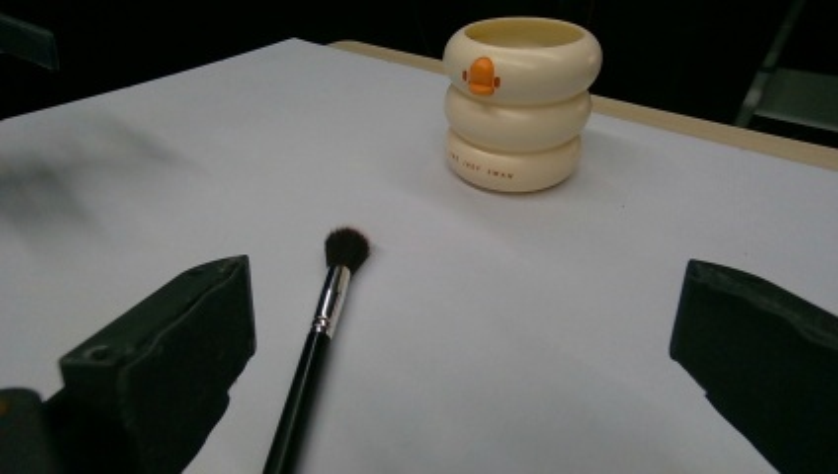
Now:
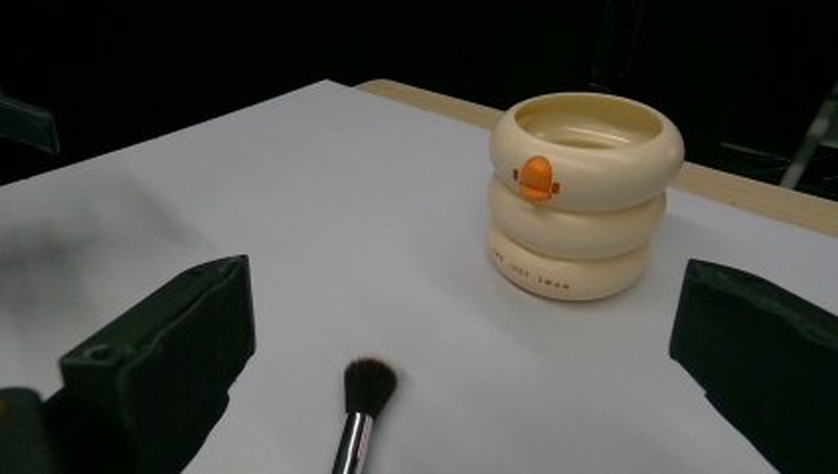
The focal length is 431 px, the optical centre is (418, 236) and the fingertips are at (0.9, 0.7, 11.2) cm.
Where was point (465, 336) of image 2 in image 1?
[427, 220]
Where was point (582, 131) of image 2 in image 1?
[520, 44]
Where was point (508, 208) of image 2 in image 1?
[461, 110]
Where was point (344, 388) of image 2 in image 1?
[325, 252]
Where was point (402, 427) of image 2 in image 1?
[376, 285]
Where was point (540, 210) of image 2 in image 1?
[487, 108]
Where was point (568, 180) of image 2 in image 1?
[507, 75]
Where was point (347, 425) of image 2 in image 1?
[329, 275]
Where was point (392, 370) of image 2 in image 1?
[365, 239]
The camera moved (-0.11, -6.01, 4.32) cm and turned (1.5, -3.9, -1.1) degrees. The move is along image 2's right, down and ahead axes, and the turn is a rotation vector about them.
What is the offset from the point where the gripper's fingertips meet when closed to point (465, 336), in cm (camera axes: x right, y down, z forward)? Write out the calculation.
In image 1: (427, 220)
Lens distortion: small
Corrected for the turn = (427, 220) rotated by (-1.5, 3.9, 1.1) degrees = (457, 232)
Shift in y = 232 − 336 = -104 px
Pixels from centre = 232 − 236 = -4 px
Depth = (focal length × move down − pixels from centre × move ahead) ÷ shift = (431 × (-6.01) − (-4) × 4.32) ÷ (-104) = (-2590.31 − (-17.28)) ÷ (-104) = -2573.03 ÷ (-104) = 24.7 cm
Right of the camera = (x − centre x) × depth ÷ focal length = (465 − 418) × 24.7 ÷ 431 = 2.7 cm
Down from the camera = (y − centre y) × depth ÷ focal length = (336 − 236) × 24.7 ÷ 431 = 5.7 cm
From the fingertips = (right, down, depth) − fingertips = (2.7, 5.7, 24.7) − (0.9, 0.7, 11.2) = (1.8, 5.0, 13.5) cm
Is that point where the fingertips would close? no
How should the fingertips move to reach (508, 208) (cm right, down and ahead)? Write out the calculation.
In image 1: (461, 110)
Lens distortion: small
Corrected for the turn = (461, 110) rotated by (-1.5, 3.9, 1.1) degrees = (493, 122)
Shift in y = 122 − 208 = -86 px
Pixels from centre = 122 − 236 = -114 px
Depth = (focal length × move down − pixels from centre × move ahead) ÷ shift = (431 × (-6.01) − (-114) × 4.32) ÷ (-86) = (-2590.31 − (-492.48)) ÷ (-86) = -2097.83 ÷ (-86) = 24.4 cm
Right of the camera = (x − centre x) × depth ÷ focal length = (508 − 418) × 24.4 ÷ 431 = 5.1 cm
Down from the camera = (y − centre y) × depth ÷ focal length = (208 − 236) × 24.4 ÷ 431 = -1.6 cm
From the fingertips = (right, down, depth) − fingertips = (5.1, -1.6, 24.4) − (0.9, 0.7, 11.2) = (4.2, -2.3, 13.2) cm
Is that point where the fingertips would close? no
